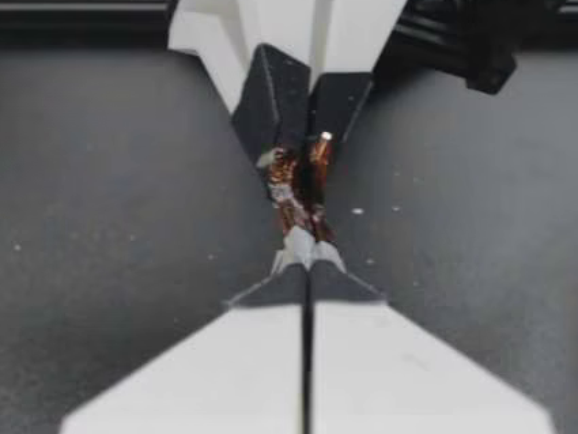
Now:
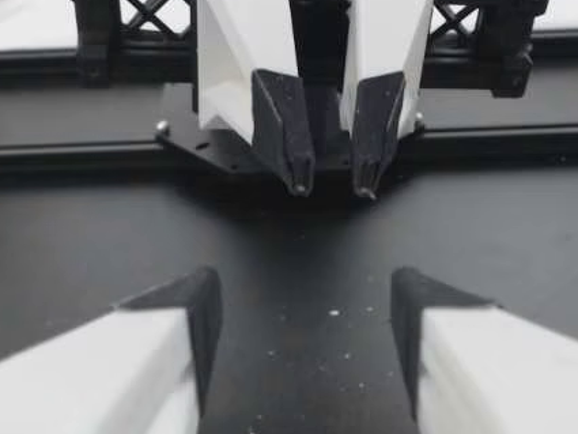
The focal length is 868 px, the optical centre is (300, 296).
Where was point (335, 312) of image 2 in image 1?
[358, 210]
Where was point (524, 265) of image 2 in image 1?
[564, 167]
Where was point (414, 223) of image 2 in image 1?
[447, 111]
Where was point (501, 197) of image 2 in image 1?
[544, 85]
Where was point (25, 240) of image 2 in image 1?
[25, 110]
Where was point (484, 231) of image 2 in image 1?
[524, 125]
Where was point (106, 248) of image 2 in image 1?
[113, 124]
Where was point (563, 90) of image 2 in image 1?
out of view
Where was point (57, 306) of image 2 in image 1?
[60, 190]
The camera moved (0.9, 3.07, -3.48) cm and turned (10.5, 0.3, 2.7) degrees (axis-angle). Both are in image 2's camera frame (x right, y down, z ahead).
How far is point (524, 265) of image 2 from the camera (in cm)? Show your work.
Same point in image 1: (564, 167)
Lens distortion: small
Without the rotation = (564, 167) rotated by (-10.5, -0.3, -2.7) degrees = (553, 315)
Shift in y = 315 − 265 = 50 px
Pixels from centre = 315 − 296 = 19 px
Depth = (focal length × move down − pixels from centre × move ahead) / shift = (868 × 3.07 − 19 × (-3.48)) / 50 = (2664.76 − (-66.12)) / 50 = 2730.88 / 50 = 54.6 cm
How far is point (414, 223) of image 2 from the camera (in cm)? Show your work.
Same point in image 1: (447, 111)
Lens distortion: small
Without the rotation = (447, 111) rotated by (-10.5, -0.3, -2.7) degrees = (434, 266)
Shift in y = 266 − 223 = 43 px
Pixels from centre = 266 − 296 = -30 px
Depth = (focal length × move down − pixels from centre × move ahead) / shift = (868 × 3.07 − (-30) × (-3.48)) / 43 = (2664.76 − 104.4) / 43 = 2560.36 / 43 = 59.5 cm
